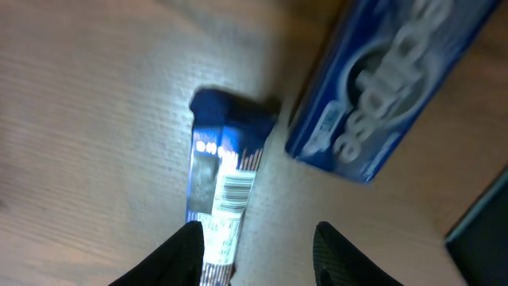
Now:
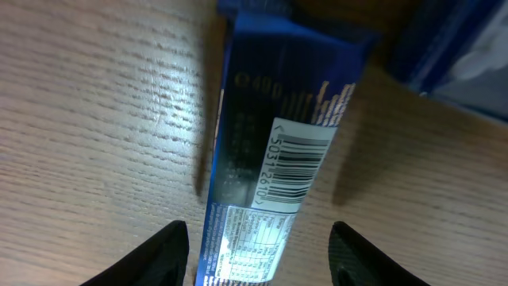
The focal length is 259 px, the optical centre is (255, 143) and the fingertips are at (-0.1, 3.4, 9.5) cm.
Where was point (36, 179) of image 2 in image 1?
[81, 189]
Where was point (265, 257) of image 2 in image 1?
[224, 247]
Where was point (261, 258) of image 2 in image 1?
[221, 247]
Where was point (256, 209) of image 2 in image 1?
[215, 216]
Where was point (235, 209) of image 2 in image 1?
[202, 215]
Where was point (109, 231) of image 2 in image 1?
[126, 226]
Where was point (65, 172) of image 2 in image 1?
[100, 186]
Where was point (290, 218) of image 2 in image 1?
[236, 222]
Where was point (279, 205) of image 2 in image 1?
[228, 213]
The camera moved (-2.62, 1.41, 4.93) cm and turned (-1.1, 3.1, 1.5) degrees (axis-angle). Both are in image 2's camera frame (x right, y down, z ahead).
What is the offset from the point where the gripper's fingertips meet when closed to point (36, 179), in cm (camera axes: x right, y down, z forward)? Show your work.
Match in image 1: (81, 189)
Lens distortion: small
Corrected for the turn = (81, 189) rotated by (1.1, -3.1, -1.5) degrees = (62, 190)
Shift in x = 62 − 36 = 26 px
Pixels from centre = 62 − 255 = -193 px
Depth = (focal length × move right − pixels from centre × move ahead) / shift = (259 × (-2.62) − (-193) × 4.93) / 26 = (-678.58 − (-951.49)) / 26 = 272.91 / 26 = 10.5 cm
Right of the camera = (x − centre x) × depth / focal length = (36 − 255) × 10.5 / 259 = -8.9 cm
Down from the camera = (y − centre y) × depth / focal length = (179 − 143) × 10.5 / 259 = 1.5 cm
From the fingertips = (right, down, depth) − fingertips = (-8.9, 1.5, 10.5) − (-0.1, 3.4, 9.5) = (-8.8, -1.9, 1.0) cm
Is that point where the fingertips would close? no
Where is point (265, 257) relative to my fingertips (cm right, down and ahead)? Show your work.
Match in image 1: (224, 247)
Lens distortion: small
Corrected for the turn = (224, 247) rotated by (1.1, -3.1, -1.5) degrees = (213, 243)
Shift in x = 213 − 265 = -52 px
Pixels from centre = 213 − 255 = -42 px
Depth = (focal length × move right − pixels from centre × move ahead) / shift = (259 × (-2.62) − (-42) × 4.93) / (-52) = (-678.58 − (-207.06)) / (-52) = -471.52 / (-52) = 9.1 cm
Right of the camera = (x − centre x) × depth / focal length = (265 − 255) × 9.1 / 259 = 0.4 cm
Down from the camera = (y − centre y) × depth / focal length = (257 − 143) × 9.1 / 259 = 4.0 cm
From the fingertips = (right, down, depth) − fingertips = (0.4, 4.0, 9.1) − (-0.1, 3.4, 9.5) = (0.5, 0.6, -0.4) cm
Is that point where the fingertips would close? yes
